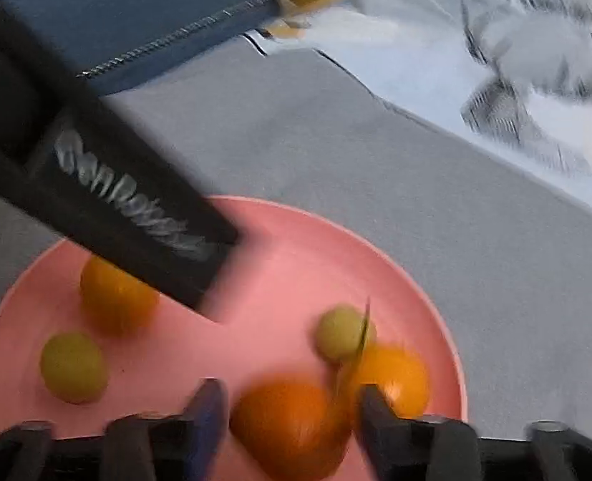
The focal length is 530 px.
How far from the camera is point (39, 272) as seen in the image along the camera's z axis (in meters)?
0.222

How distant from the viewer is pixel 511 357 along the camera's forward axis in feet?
0.853

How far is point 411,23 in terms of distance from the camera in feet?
1.725

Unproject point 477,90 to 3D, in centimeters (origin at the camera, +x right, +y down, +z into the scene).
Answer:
(16.3, -13.7, 45.5)

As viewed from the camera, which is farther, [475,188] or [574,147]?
[574,147]

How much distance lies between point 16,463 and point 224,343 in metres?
0.160

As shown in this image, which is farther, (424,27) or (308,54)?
(424,27)

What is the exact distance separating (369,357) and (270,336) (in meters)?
0.050

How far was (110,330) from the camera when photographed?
220 mm

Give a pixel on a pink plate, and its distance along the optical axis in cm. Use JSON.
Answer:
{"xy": [269, 247], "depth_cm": 27.1}

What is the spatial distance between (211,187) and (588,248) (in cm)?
25.4

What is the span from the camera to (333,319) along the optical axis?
0.239 meters

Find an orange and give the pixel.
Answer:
(290, 426)

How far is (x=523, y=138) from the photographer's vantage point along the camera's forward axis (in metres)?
0.420

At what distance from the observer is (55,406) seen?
19.6 cm

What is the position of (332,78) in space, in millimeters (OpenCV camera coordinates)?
(30, -134, 429)

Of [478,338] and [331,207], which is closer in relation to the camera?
[478,338]

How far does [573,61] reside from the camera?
449 millimetres

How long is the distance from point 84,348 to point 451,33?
0.476m
